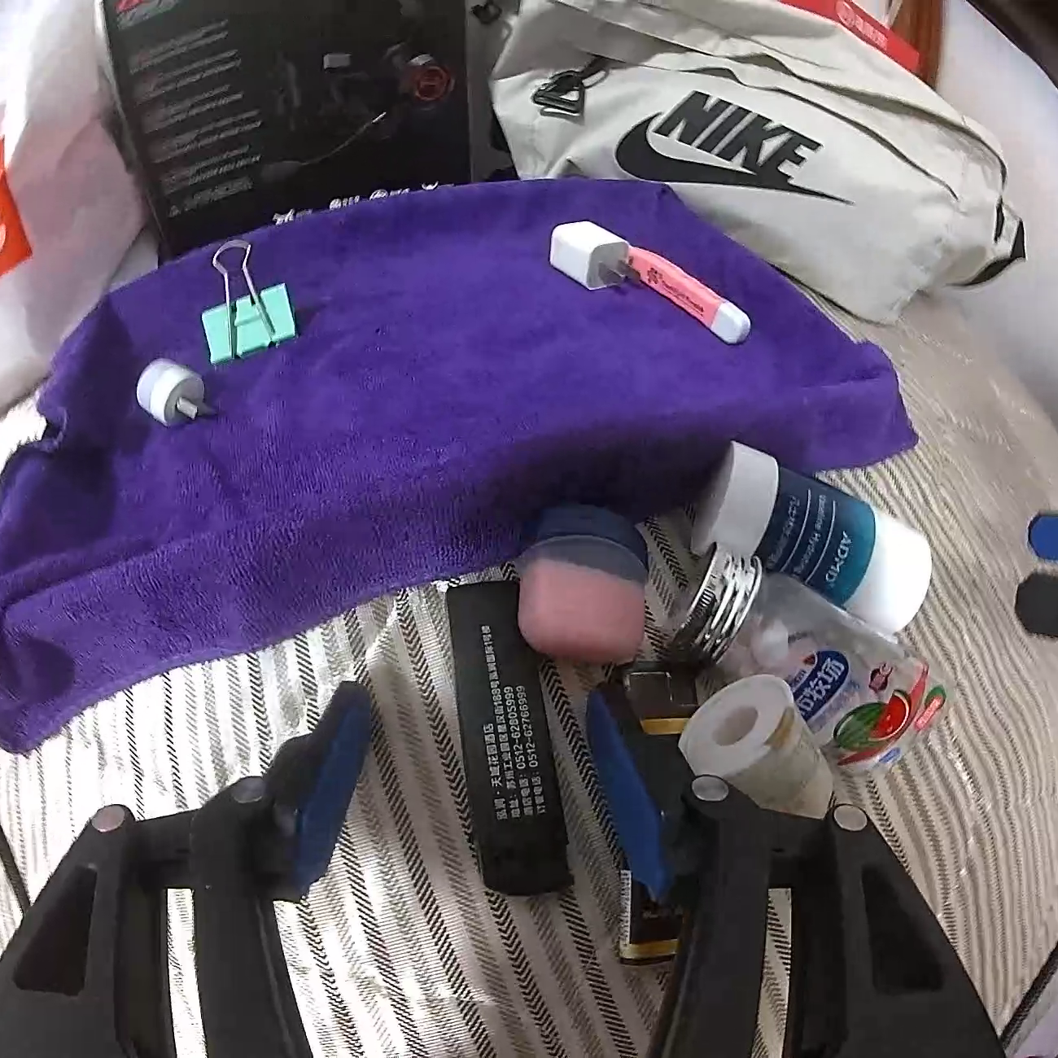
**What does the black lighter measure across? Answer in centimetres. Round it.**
It measures about 2 cm.

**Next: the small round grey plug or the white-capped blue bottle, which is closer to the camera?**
Closer: the white-capped blue bottle

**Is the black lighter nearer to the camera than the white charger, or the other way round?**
The black lighter.

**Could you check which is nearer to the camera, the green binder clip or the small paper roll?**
Going with the small paper roll.

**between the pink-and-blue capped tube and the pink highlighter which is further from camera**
The pink highlighter lies farther out.

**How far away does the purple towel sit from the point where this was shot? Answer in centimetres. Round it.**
The purple towel sits about 17 cm away.

